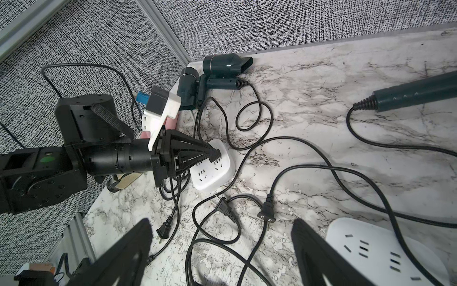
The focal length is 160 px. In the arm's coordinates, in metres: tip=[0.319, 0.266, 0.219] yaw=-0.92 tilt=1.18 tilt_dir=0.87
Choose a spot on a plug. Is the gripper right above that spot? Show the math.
Plug: at (265, 213)
Where the gripper would land: (289, 256)
Error right in the image ≈ -0.019 m
Error up in the image ≈ 0.054 m
Image right, in the arm's axes = (cos(yaw), sin(yaw)) = (cos(-0.92), sin(-0.92)) = (0.606, -0.796)
Image up, in the arm's axes = (-sin(yaw), cos(yaw)) = (0.796, 0.606)
Move = error right × image right + error up × image up = -0.019 × (0.606, -0.796) + 0.054 × (0.796, 0.606) = (0.031, 0.048) m
New position = tip + move = (0.319, 0.266) + (0.031, 0.048) = (0.350, 0.314) m
Length of the move = √(0.031² + 0.048²) = 0.057 m
Lined up (within 0.02 m)? 0.057 ≥ 0.02, so no
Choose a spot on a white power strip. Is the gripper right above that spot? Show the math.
White power strip: at (210, 175)
Where the gripper would land: (289, 256)
Error right in the image ≈ -0.126 m
Error up in the image ≈ 0.137 m
Image right, in the arm's axes = (cos(yaw), sin(yaw)) = (cos(-0.92), sin(-0.92)) = (0.606, -0.796)
Image up, in the arm's axes = (-sin(yaw), cos(yaw)) = (0.796, 0.606)
Move = error right × image right + error up × image up = -0.126 × (0.606, -0.796) + 0.137 × (0.796, 0.606) = (0.033, 0.183) m
New position = tip + move = (0.319, 0.266) + (0.033, 0.183) = (0.352, 0.449) m
Length of the move = √(0.033² + 0.183²) = 0.186 m
Lined up (within 0.02 m)? 0.186 ≥ 0.02, so no
